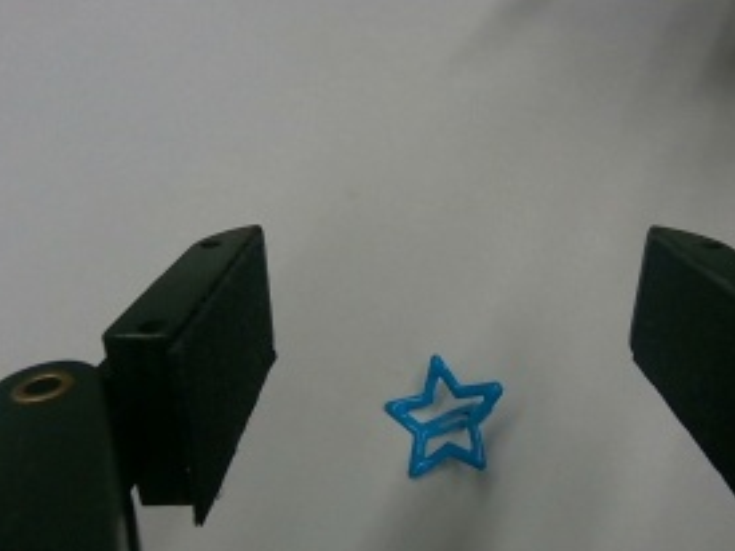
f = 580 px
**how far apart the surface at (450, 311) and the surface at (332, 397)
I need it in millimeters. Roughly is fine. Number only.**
43

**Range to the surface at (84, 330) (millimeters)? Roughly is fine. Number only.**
173

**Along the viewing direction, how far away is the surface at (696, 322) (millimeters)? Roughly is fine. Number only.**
85

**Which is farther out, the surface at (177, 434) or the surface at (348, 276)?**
surface at (348, 276)

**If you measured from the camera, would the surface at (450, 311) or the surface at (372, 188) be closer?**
surface at (450, 311)

